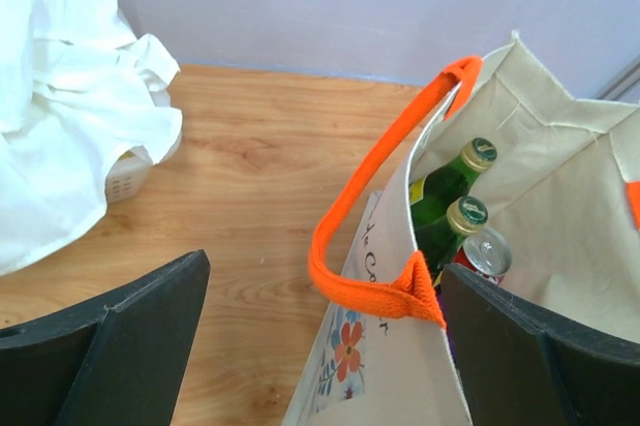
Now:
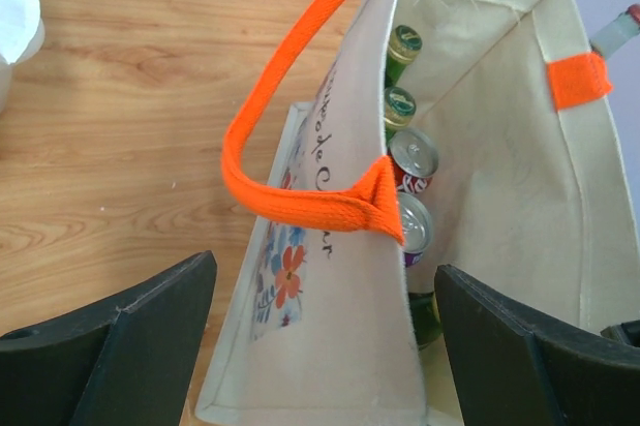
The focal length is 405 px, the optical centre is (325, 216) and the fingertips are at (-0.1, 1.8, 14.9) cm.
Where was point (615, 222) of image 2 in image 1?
out of view
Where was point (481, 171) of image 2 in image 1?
[559, 275]
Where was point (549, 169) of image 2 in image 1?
[631, 284]
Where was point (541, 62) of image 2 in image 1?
[620, 180]
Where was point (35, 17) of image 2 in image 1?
[177, 128]
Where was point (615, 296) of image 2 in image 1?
out of view
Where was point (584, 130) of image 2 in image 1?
out of view
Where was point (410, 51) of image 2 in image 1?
[485, 161]
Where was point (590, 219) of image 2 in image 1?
out of view
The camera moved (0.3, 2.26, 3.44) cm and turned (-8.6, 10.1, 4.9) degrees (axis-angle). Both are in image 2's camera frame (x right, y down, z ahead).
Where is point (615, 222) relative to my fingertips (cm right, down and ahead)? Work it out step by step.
Same point in image 1: out of view, so can't triangulate
Estimated depth ≈ 25.4 cm
Right of the camera ≈ 18.5 cm
Down from the camera ≈ 0.4 cm
Offset = (right, down, depth) - fingertips = (18.5, 0.4, 25.4) - (-0.1, 1.8, 14.9) = (18.6, -1.4, 10.5) cm
Between the fingers? no
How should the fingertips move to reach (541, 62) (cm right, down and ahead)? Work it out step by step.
Same point in image 1: (620, 180)
Lens distortion: small
Without the rotation = (620, 180) rotated by (8.6, -10.1, -4.9) degrees = (522, 104)
Shift in y = 104 - 62 = 42 px
Pixels from centre = 104 - 216 = -112 px
Depth = (focal length × move down - pixels from centre × move ahead) / shift = (405 × 2.26 - (-112) × 3.44) / 42 = (915.3 - (-385.28)) / 42 = 1300.58 / 42 = 31.0 cm
Right of the camera ≈ 16.7 cm
Down from the camera ≈ -12.0 cm
Offset = (right, down, depth) - fingertips = (16.7, -12.0, 31.0) - (-0.1, 1.8, 14.9) = (16.8, -13.8, 16.1) cm
Between the fingers? no
